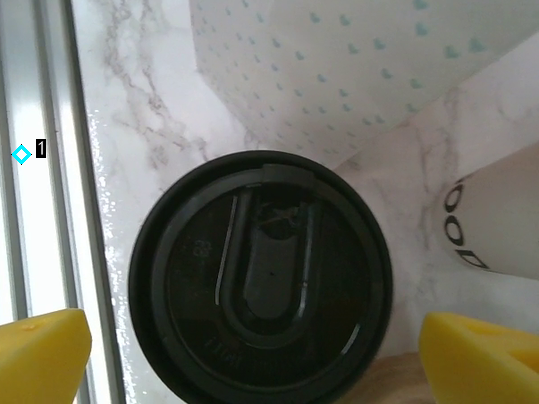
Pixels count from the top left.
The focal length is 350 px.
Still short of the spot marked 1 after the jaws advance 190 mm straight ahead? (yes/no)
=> no
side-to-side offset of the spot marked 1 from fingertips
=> left 151 mm
